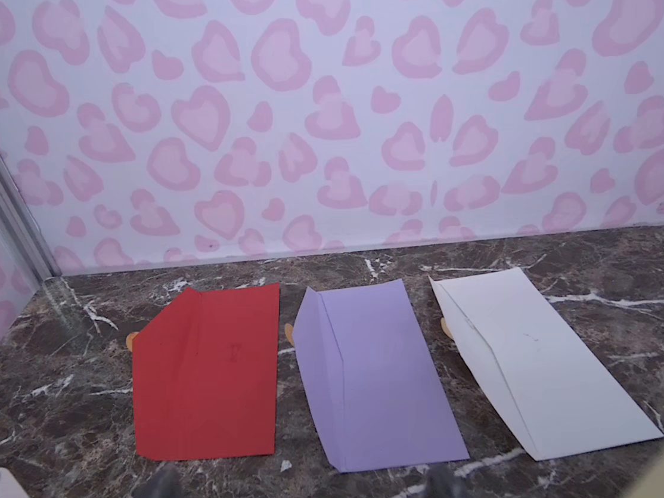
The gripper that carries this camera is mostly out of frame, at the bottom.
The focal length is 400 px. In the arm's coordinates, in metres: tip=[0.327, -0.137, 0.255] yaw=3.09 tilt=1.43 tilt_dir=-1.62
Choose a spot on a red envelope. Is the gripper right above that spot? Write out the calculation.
Red envelope: at (207, 377)
Going straight down, the gripper lands: below the image
Gap right in the image: about -0.108 m
Gap up in the image: about 0.236 m
Image right, in the arm's axes = (cos(yaw), sin(yaw)) = (cos(3.09), sin(3.09)) = (-0.999, 0.052)
Image up, in the arm's axes = (-sin(yaw), cos(yaw)) = (-0.052, -0.999)
Move = gap right * image right + gap up * image up = -0.108 * (-0.999, 0.052) + 0.236 * (-0.052, -0.999) = (0.096, -0.241) m
New position = tip + move = (0.327, -0.137) + (0.096, -0.241) = (0.423, -0.378) m
Length of the move = sqrt(0.096^2 + (-0.241)^2) = 0.259 m
Lined up (within 0.02 m)? 0.259 >= 0.02, so no
